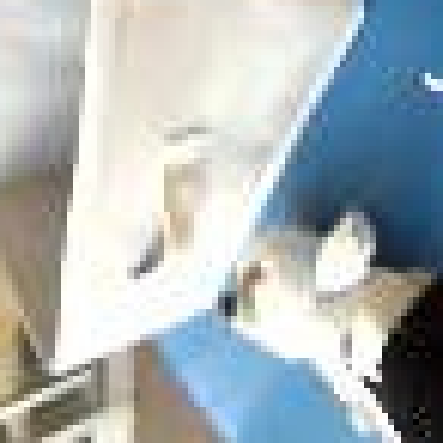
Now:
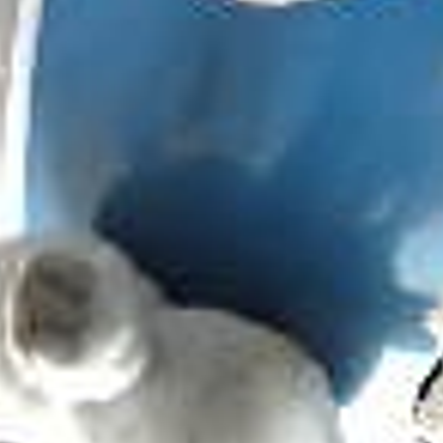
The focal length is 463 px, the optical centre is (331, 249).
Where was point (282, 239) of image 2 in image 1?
[419, 239]
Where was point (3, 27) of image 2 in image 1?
[286, 127]
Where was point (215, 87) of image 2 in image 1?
[397, 170]
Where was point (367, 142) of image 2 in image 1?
out of view
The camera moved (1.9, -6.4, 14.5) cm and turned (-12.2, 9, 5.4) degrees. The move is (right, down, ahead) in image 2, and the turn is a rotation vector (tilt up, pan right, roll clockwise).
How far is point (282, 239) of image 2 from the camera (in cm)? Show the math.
In image 1: (419, 239)
Lens distortion: small
Corrected for the turn = (419, 239) rotated by (12.2, -9, -5.4) degrees = (340, 134)
Parallax in y = 134 - 239 = -105 px
Pixels from centre = 134 - 249 = -115 px
Depth = (focal length * move down - pixels from centre * move ahead) / parallax = (463 * (-6.4) - (-115) * 14.5) / (-105) = (-2963.2 - (-1667.5)) / (-105) = -1295.7 / (-105) = 12.3 cm
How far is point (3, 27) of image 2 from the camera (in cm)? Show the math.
In image 1: (286, 127)
Lens distortion: too large to triangulate
Depth ~ 11.5 cm
